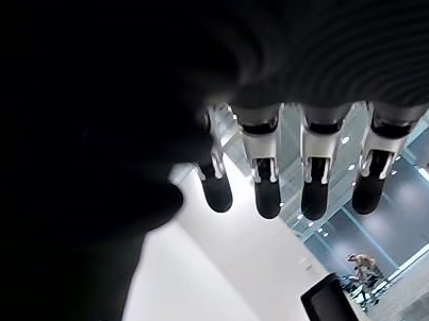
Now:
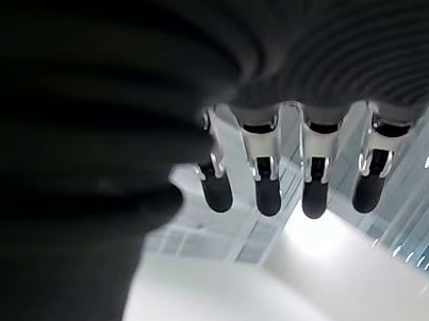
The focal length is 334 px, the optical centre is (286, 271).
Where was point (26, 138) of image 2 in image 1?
on the gripper
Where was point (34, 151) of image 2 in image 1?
on the gripper
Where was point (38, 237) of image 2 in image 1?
on the gripper
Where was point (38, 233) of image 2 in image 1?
on the gripper
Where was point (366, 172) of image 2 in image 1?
on the gripper
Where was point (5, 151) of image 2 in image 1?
on the gripper
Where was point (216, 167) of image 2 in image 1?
on the gripper
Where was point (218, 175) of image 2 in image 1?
on the gripper
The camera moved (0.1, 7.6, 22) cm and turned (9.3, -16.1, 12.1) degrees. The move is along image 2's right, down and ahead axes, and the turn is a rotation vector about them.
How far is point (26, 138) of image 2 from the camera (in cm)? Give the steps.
Same point in image 1: it moves with the camera, so can't triangulate
Depth ≈ 4.6 cm
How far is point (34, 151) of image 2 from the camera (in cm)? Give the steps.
Same point in image 1: it moves with the camera, so can't triangulate
Depth ≈ 4.7 cm
